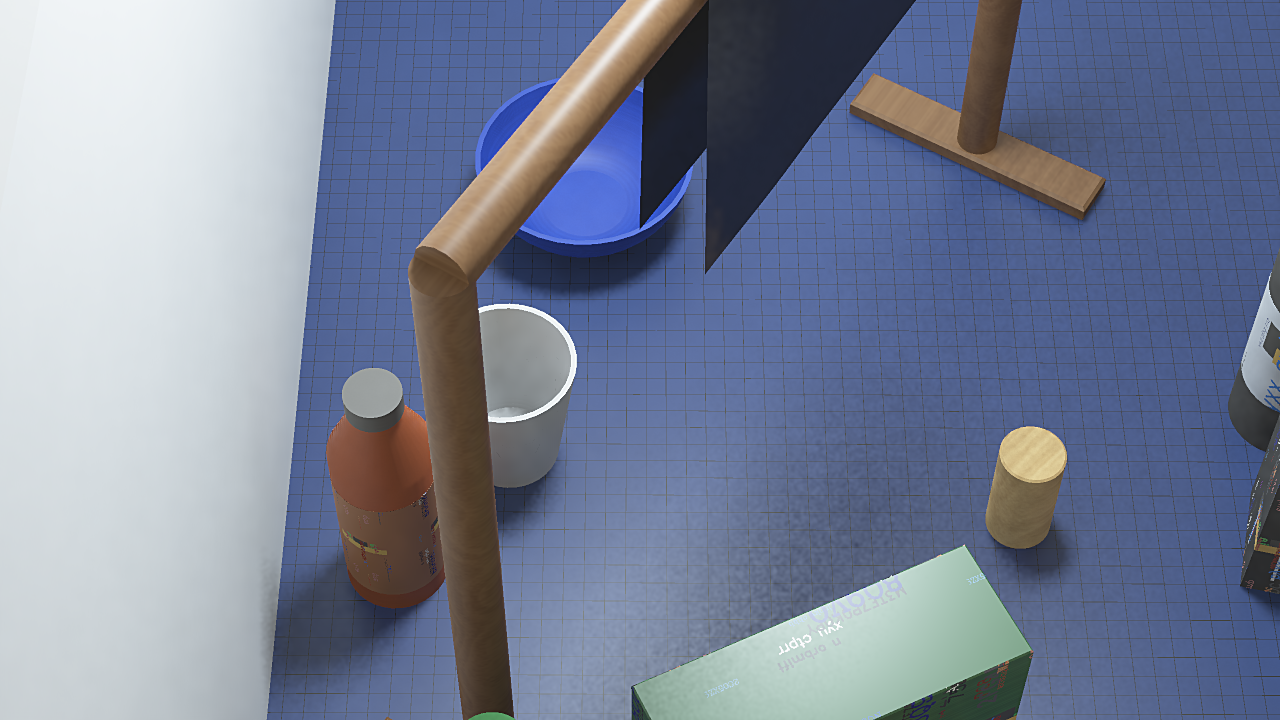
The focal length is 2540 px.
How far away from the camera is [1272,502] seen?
51.64 inches

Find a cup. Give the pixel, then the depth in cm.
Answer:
(522, 386), 143.1 cm

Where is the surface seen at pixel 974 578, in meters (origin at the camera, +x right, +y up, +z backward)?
(0.147, -0.096, -1.117)

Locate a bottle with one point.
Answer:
(385,493)

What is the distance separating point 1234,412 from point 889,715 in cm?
44.2

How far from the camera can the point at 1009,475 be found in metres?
1.345

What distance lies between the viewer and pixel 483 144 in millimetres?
1503

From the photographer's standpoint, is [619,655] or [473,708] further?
[619,655]

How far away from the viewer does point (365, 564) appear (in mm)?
1343

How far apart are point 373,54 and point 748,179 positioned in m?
0.532

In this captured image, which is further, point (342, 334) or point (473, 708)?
point (342, 334)

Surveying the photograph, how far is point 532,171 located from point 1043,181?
661 millimetres

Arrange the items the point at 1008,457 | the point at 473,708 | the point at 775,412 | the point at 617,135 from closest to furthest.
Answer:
the point at 473,708
the point at 1008,457
the point at 775,412
the point at 617,135

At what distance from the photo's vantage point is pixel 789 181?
5.069ft

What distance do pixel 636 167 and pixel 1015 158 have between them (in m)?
0.230

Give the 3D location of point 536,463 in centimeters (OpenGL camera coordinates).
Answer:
(-5.7, -5.7, -140.1)

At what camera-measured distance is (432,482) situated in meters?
1.304

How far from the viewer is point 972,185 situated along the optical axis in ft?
5.064

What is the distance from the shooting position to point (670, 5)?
3.216ft
